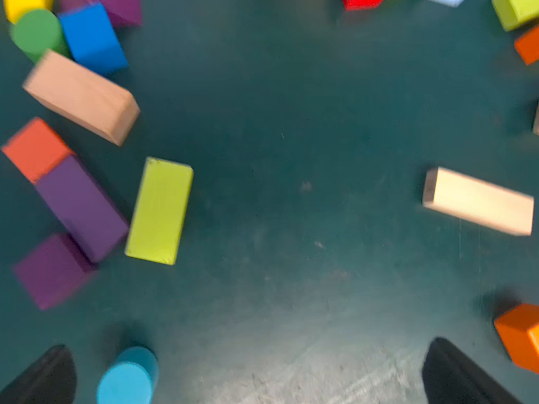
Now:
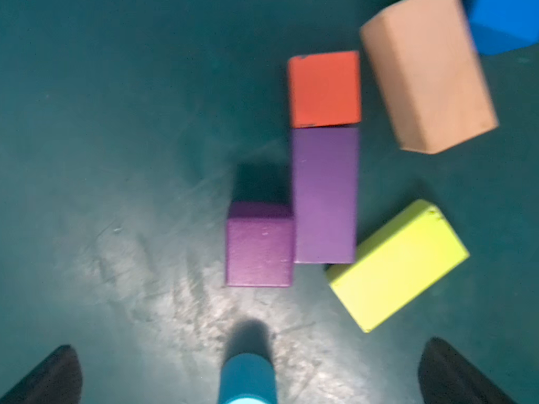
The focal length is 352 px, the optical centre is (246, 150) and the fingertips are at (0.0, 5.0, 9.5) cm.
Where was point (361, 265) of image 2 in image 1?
[135, 226]
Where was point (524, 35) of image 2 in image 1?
[110, 46]
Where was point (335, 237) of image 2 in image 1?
[108, 225]
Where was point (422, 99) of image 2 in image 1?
[80, 111]
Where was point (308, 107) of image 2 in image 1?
[32, 167]
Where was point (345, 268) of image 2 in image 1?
[127, 236]
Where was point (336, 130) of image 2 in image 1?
[60, 166]
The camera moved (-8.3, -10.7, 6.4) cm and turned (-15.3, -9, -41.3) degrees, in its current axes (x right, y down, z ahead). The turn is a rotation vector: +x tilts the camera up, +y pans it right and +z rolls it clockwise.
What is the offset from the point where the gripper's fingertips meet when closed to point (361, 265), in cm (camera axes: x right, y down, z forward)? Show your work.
Same point in image 1: (135, 226)
Lens distortion: small
Without the rotation = (135, 226) rotated by (15.3, 9, 41.3) degrees = (199, 67)
Parallax in y = 67 - 265 = -198 px
Pixels from centre = 67 - 150 = -83 px
Depth = (focal length * move down - pixels from centre * move ahead) / parallax = (352 * (-10.7) - (-83) * 6.4) / (-198) = (-3766.4 - (-531.2)) / (-198) = -3235.2 / (-198) = 16.3 cm
Right of the camera ~ 5.4 cm
Down from the camera ~ 5.0 cm
From the fingertips = (right, down, depth) - fingertips = (5.4, 5.0, 16.3) - (0.0, 5.0, 9.5) = (5.4, 0.0, 6.8) cm
If I closed now, would that point be between the fingertips? no
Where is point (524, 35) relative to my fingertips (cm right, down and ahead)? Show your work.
Same point in image 1: (110, 46)
Lens distortion: small
Without the rotation = (110, 46) rotated by (15.3, 9, 41.3) degrees = (298, -111)
Parallax in x = 298 - 524 = -226 px
Pixels from centre = 298 - 246 = 52 px
Depth = (focal length * move right - pixels from centre * move ahead) / parallax = (352 * (-8.3) - 52 * 6.4) / (-226) = (-2921.6 - 332.8) / (-226) = -3254.4 / (-226) = 14.4 cm
Right of the camera ~ 11.4 cm
Down from the camera ~ -4.4 cm
From the fingertips = (right, down, depth) - fingertips = (11.4, -4.4, 14.4) - (0.0, 5.0, 9.5) = (11.4, -9.4, 4.9) cm
If I closed now, would that point be between the fingertips? no
